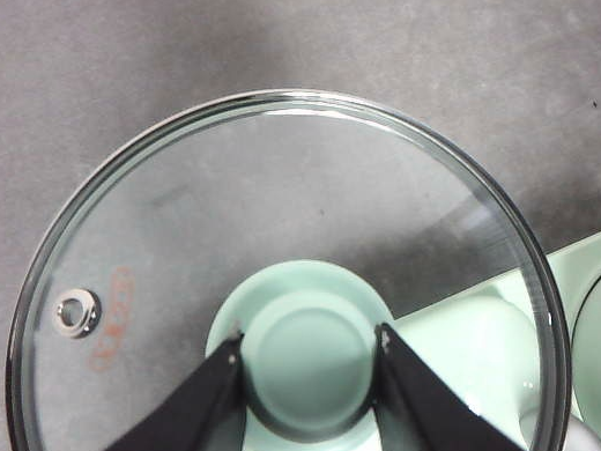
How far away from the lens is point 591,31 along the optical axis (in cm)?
40.2

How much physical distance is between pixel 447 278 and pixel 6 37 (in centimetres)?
35.7

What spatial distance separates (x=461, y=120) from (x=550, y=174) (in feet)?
0.244

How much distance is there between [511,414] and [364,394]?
0.184 m

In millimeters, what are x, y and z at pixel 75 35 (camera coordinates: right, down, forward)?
(-162, -138, 383)

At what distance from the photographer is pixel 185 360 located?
34.4 cm

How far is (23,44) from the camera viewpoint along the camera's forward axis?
0.380m

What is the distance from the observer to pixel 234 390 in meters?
0.102

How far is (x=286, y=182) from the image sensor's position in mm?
367

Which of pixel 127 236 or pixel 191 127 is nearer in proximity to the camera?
pixel 191 127

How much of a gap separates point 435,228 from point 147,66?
236 mm

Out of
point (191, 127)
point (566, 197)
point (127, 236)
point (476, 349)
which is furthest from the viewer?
point (566, 197)

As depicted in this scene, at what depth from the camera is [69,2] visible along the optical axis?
388 millimetres

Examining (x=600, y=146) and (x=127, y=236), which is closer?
(x=127, y=236)

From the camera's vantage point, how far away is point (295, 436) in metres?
0.104

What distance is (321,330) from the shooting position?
4.26 inches

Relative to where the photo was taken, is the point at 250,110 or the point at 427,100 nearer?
the point at 250,110

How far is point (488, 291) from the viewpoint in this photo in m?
0.280

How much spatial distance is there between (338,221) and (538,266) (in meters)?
0.210

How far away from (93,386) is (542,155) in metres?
0.347

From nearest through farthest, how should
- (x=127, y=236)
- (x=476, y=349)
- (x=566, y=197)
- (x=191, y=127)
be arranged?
(x=191, y=127)
(x=476, y=349)
(x=127, y=236)
(x=566, y=197)

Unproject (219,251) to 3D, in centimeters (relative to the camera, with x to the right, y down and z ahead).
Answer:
(-5.5, 1.8, 35.6)

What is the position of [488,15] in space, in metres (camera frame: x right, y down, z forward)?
(0.145, -0.162, 0.402)
